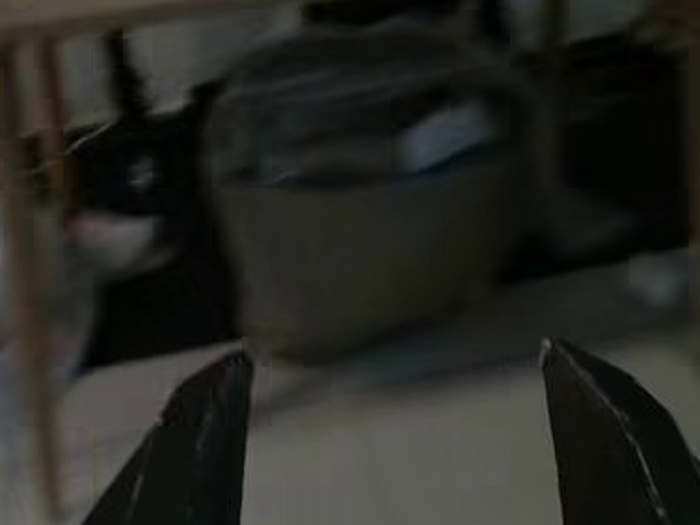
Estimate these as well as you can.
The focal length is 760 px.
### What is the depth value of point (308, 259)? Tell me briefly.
Around 109.7 cm.

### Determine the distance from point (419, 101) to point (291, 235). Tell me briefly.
Just about 26.2 cm.

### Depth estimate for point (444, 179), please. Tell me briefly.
Close to 102.5 cm.

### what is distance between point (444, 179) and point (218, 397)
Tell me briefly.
95.4 cm

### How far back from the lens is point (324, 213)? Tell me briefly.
About 103.6 cm from the camera.

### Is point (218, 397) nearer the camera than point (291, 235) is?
yes

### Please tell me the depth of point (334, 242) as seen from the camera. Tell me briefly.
Depth: 106.7 cm.

